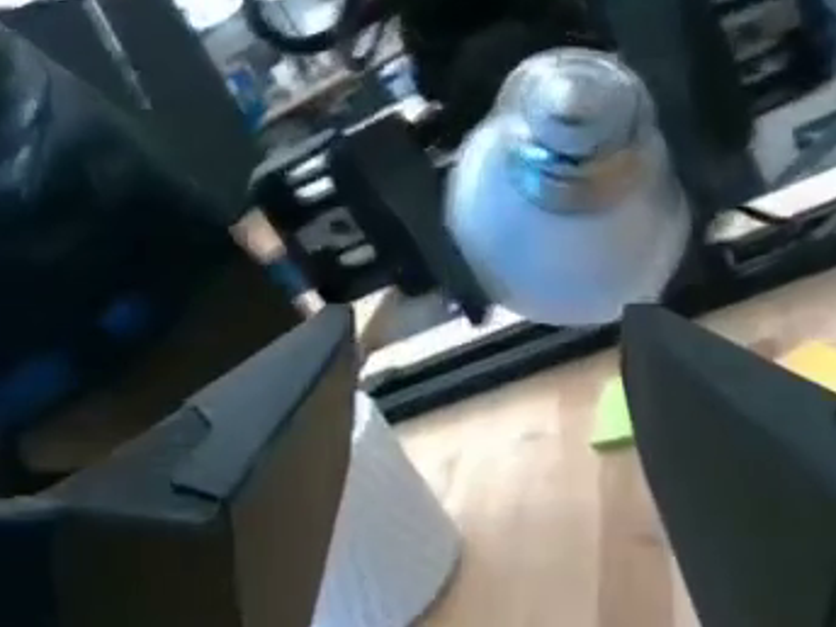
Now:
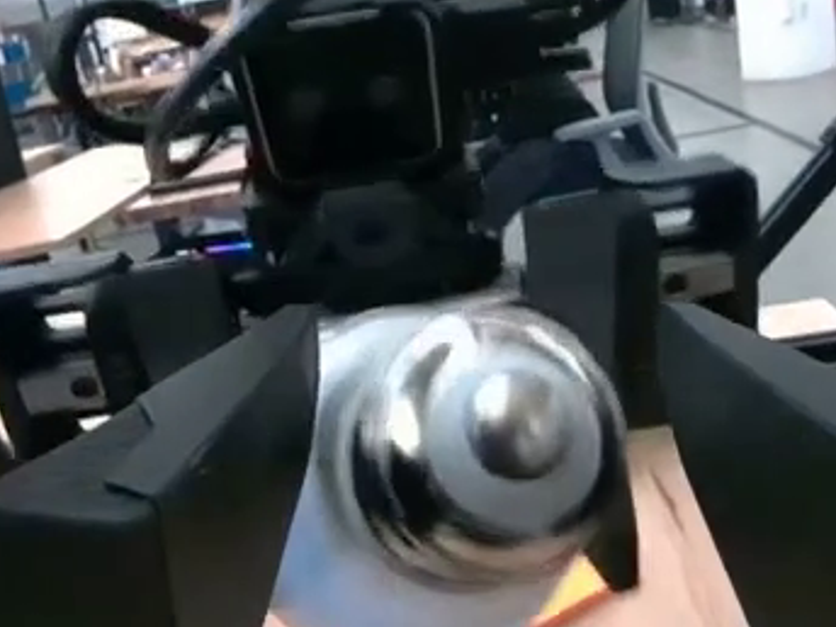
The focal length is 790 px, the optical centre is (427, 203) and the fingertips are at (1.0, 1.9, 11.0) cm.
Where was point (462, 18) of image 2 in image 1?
out of view
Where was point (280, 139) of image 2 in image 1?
[419, 15]
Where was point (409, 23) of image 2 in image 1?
out of view
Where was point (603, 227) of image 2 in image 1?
[667, 2]
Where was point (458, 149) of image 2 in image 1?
out of view
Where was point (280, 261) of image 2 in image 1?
[445, 105]
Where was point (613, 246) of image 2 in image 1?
[678, 15]
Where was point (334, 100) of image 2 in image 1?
out of view
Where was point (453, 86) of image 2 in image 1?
out of view
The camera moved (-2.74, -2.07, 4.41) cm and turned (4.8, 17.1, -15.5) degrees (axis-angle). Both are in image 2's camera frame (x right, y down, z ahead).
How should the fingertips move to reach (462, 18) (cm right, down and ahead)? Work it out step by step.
In image 1: out of view, so can't triangulate
Estimated depth ≈ 19.6 cm
Right of the camera = (x - centre x) * depth / focal length = (462 - 427) * 19.6 / 790 = 0.9 cm
Down from the camera = (y - centre y) * depth / focal length = (18 - 203) * 19.6 / 790 = -4.6 cm
Offset = (right, down, depth) - fingertips = (0.9, -4.6, 19.6) - (1.0, 1.9, 11.0) = (-0.1, -6.5, 8.6) cm
Between the fingers? no
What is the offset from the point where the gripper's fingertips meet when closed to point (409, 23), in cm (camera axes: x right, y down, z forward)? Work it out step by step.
In image 1: out of view, so can't triangulate
Estimated depth ≈ 18.7 cm
Right of the camera = (x - centre x) * depth / focal length = (409 - 427) * 18.7 / 790 = -0.4 cm
Down from the camera = (y - centre y) * depth / focal length = (23 - 203) * 18.7 / 790 = -4.3 cm
Offset = (right, down, depth) - fingertips = (-0.4, -4.3, 18.7) - (1.0, 1.9, 11.0) = (-1.4, -6.2, 7.7) cm
Between the fingers? no
